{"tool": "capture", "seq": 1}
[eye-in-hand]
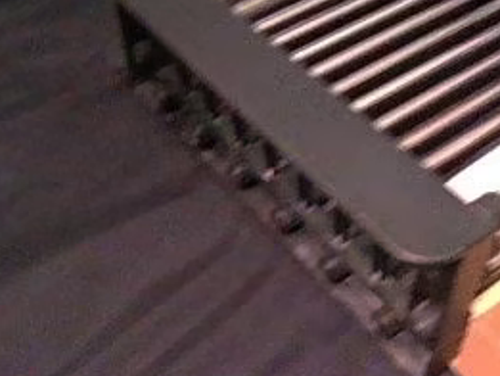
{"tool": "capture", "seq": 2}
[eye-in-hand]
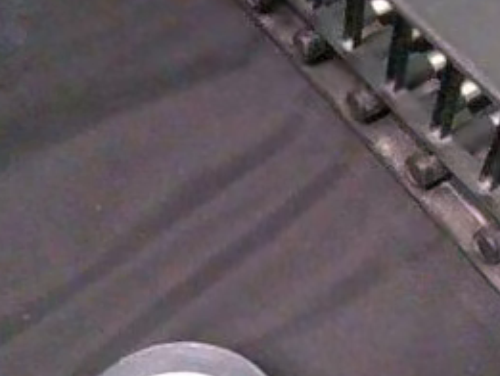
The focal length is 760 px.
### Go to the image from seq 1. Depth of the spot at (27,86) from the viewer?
16.0 inches

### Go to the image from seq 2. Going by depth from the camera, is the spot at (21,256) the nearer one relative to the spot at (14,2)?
Yes

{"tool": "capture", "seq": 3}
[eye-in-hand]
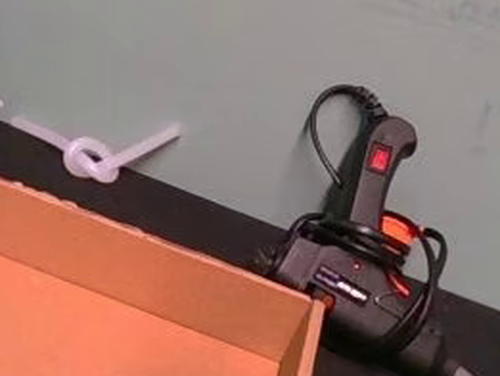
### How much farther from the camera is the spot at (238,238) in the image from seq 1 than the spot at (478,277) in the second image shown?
4.1 inches

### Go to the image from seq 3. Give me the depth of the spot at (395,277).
14.0 inches

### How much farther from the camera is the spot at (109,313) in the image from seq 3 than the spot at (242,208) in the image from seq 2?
3.7 inches

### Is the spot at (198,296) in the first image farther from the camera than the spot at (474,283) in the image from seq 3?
No

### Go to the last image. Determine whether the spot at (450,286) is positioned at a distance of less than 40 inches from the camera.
Yes

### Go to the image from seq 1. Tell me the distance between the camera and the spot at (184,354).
11.5 inches

